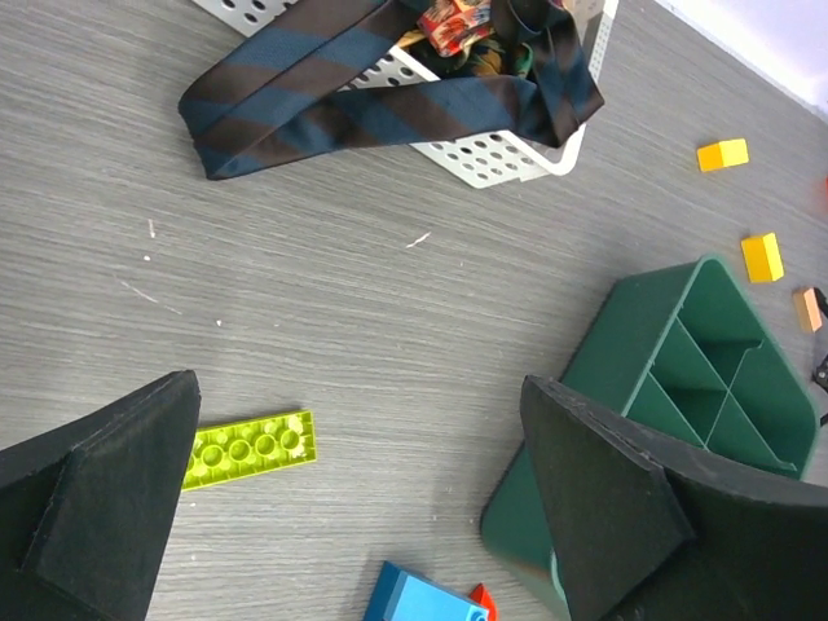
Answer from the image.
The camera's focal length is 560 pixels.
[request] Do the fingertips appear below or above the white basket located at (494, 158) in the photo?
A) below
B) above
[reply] A) below
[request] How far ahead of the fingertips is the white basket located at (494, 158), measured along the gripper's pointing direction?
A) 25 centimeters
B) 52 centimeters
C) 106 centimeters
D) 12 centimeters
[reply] A) 25 centimeters
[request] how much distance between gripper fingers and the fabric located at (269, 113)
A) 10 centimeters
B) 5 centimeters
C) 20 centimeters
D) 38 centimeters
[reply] C) 20 centimeters
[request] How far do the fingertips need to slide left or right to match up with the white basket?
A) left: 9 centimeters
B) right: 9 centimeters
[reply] B) right: 9 centimeters
